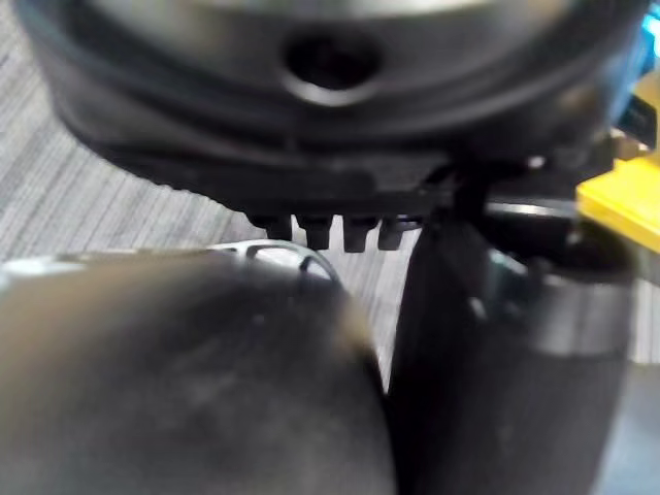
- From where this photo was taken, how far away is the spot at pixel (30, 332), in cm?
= 6.2
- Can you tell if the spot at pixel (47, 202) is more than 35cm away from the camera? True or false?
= True.
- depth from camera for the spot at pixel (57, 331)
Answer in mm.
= 63
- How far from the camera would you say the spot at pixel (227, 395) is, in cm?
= 6.4
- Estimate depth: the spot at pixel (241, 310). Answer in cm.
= 8.5
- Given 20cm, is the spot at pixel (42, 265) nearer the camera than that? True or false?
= True.
